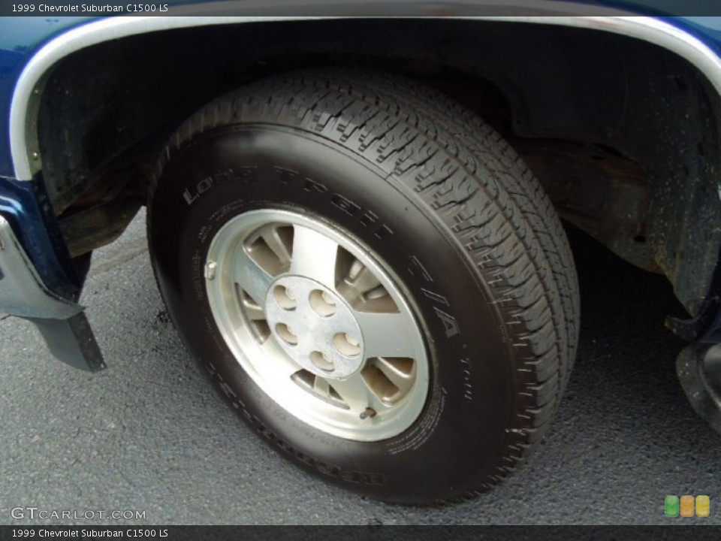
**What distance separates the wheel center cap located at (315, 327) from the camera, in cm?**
Approx. 151.0 centimeters.

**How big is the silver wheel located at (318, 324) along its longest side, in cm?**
Approx. 39.3 centimeters.

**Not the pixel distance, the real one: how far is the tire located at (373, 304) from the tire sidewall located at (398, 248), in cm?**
Approx. 13.4 centimeters.

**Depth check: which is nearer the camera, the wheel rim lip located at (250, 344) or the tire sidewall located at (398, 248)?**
The tire sidewall.

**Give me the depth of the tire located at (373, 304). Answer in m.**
Approx. 1.445 meters.

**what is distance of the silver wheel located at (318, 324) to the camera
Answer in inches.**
Approx. 59.2 inches.

